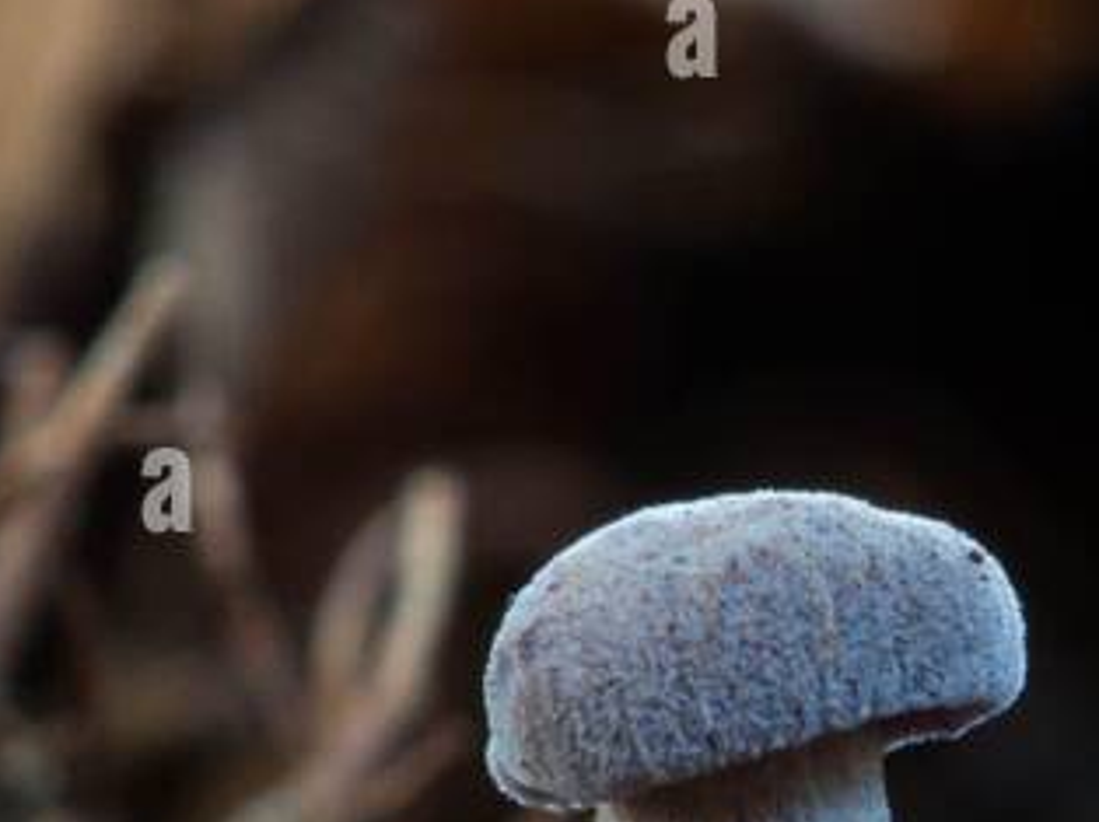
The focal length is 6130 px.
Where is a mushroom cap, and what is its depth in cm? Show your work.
Pixel: (743, 641)
Opposite edges: (488, 690), (1013, 592)
Span in pixels = √((1013 - 488)² + (690 - 592)²) = 534 px
True span ≈ 1.1 cm
Depth = focal length · true span / span in pixels = 6130 · 1.1 / 534 = 12.6 cm
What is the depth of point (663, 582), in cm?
12.8
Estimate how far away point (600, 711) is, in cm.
12.8
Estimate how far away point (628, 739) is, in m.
0.128
